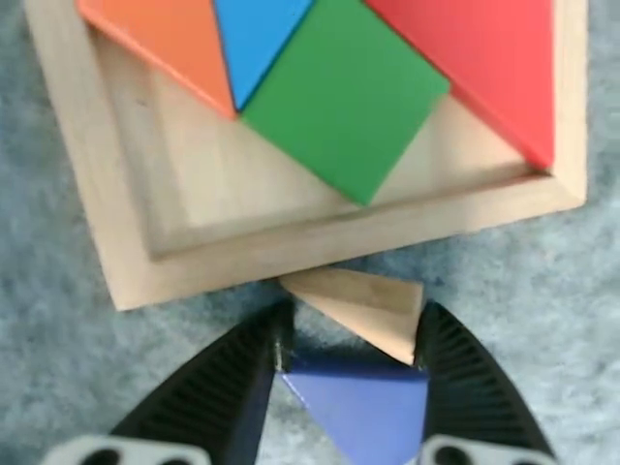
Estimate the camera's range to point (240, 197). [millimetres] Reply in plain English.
Roughly 102 mm from the viewpoint.
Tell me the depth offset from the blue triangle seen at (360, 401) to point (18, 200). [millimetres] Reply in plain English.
That's about -23 mm.
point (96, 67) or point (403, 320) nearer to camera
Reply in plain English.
point (96, 67)
